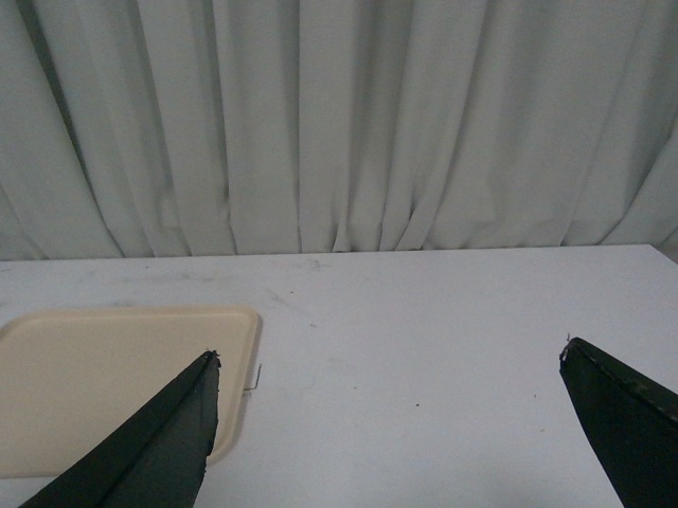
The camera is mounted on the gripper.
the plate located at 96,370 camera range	45.4 cm
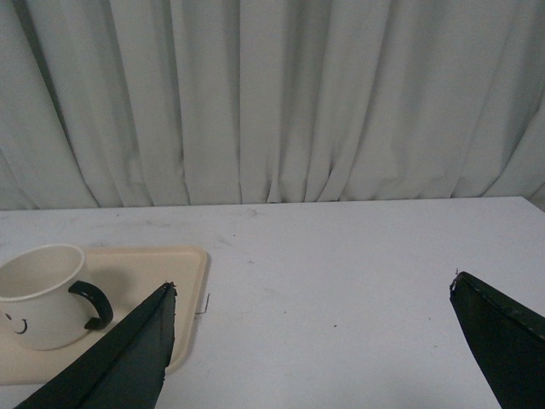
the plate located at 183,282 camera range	48.0 cm
